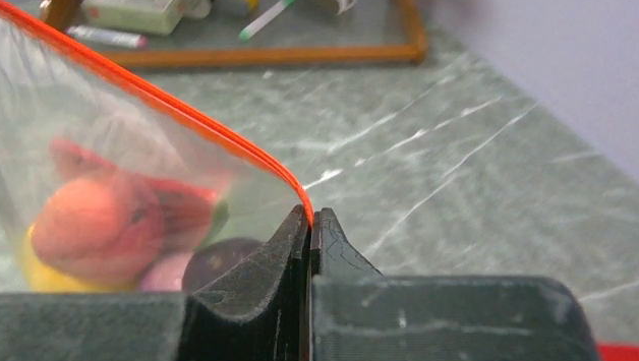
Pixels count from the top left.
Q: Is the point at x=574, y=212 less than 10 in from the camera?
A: No.
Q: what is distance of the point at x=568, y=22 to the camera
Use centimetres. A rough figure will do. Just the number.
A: 46
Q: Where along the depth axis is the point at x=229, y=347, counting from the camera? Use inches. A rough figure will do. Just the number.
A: 2
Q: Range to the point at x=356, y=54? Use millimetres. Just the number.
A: 552
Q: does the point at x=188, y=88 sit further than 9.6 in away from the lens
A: Yes.
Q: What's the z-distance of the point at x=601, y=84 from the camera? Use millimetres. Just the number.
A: 461
